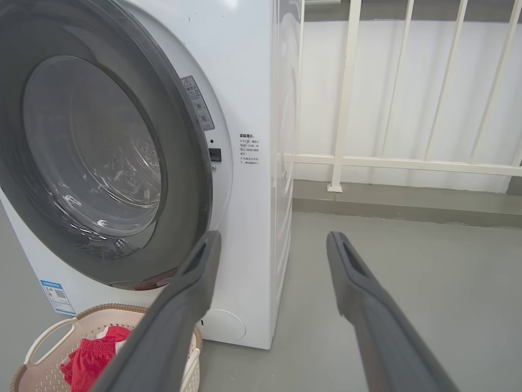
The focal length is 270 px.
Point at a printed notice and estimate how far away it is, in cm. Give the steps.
Pixel: (249, 150)
Edge pixels: (249, 134), (249, 164)
Size in the image = 164 - 134 = 30 px
Actual size ≈ 4.5 cm
Distance = focal length * actual size / size in the image = 270 * 4.5 / 30 = 40.5 cm
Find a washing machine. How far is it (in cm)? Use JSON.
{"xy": [174, 138], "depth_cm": 37.1}
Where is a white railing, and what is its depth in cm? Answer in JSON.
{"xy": [399, 164], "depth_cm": 124.6}
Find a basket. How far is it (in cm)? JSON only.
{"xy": [39, 377], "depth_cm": 45.6}
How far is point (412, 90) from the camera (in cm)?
116.3
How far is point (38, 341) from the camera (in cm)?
47.2
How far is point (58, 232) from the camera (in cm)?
52.4
